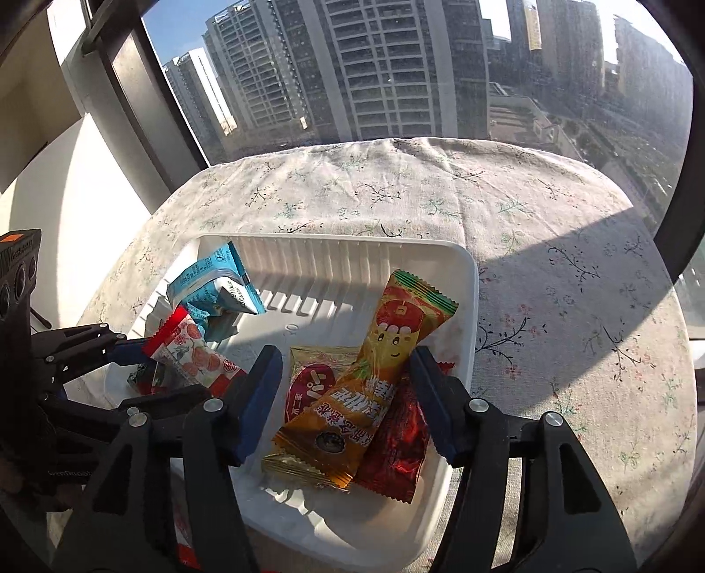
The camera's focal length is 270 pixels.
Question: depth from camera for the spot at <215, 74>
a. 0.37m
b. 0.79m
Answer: a

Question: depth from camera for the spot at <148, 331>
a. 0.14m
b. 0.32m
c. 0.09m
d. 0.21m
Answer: d

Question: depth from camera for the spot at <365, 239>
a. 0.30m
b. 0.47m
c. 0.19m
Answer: c

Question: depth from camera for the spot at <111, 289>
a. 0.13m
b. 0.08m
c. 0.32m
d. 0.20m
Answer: c

